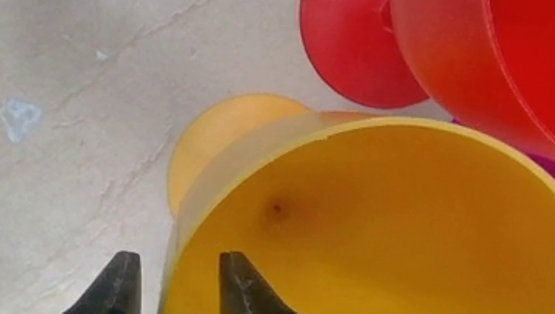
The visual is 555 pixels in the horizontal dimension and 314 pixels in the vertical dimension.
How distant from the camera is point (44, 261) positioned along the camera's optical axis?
0.271m

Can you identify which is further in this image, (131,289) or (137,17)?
(137,17)

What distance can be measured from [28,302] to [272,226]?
12.8cm

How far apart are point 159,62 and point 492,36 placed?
0.175 metres

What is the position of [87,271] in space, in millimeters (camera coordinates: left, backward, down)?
(80, -275, 48)

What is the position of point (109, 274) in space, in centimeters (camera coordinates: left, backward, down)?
(3.2, -12.3, 2.2)

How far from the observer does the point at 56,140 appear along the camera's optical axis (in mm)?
267

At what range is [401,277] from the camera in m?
0.176

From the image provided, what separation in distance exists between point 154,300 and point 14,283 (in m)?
0.060

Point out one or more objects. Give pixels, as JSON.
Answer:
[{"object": "yellow wine glass", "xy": [387, 263]}]

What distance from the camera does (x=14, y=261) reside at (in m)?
0.269

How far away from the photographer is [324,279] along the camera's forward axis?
0.194m

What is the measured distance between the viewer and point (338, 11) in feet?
0.914

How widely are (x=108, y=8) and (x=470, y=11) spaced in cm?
17.7

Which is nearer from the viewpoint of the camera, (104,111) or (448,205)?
(448,205)

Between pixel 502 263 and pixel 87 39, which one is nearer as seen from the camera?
pixel 502 263

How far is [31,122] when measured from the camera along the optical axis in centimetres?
26.4

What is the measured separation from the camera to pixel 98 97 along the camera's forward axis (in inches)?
10.55
